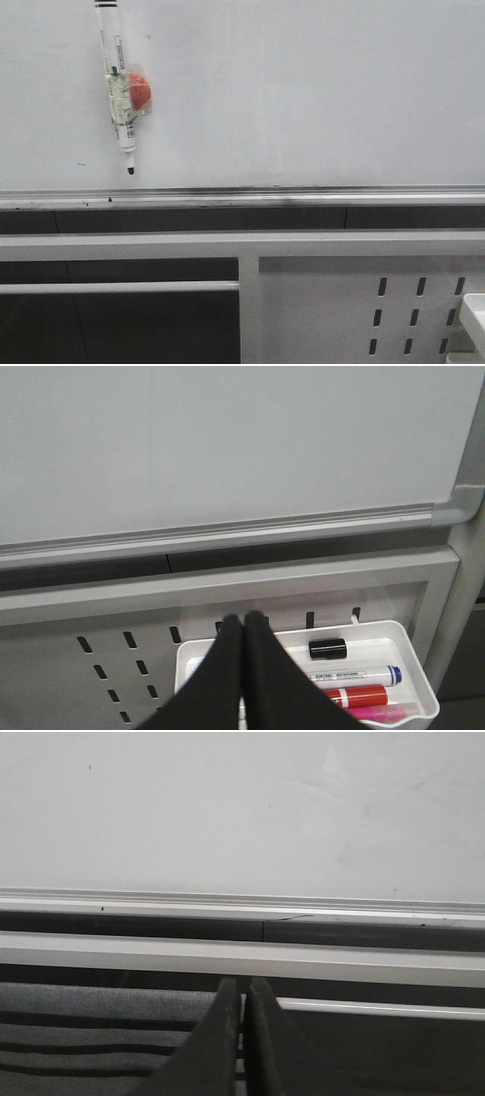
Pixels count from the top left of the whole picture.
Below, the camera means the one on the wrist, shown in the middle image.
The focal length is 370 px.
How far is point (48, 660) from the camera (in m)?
0.338
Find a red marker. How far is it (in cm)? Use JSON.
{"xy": [362, 697], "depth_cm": 29.1}
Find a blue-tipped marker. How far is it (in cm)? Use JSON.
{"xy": [356, 674], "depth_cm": 30.8}
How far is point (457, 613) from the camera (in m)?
0.312
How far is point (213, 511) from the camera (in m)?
0.248
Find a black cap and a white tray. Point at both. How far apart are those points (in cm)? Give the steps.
Black cap: pixel (328, 650), depth ~ 33.0 cm
White tray: pixel (413, 665), depth ~ 30.2 cm
Offset in the image plane ~ 6.3 cm
Depth offset = 33.0 - 30.2 = 2.8 cm
Total distance = sqrt(offset in the image plane**2 + depth offset**2) = sqrt(6.3**2 + 2.8**2) = 6.9 cm
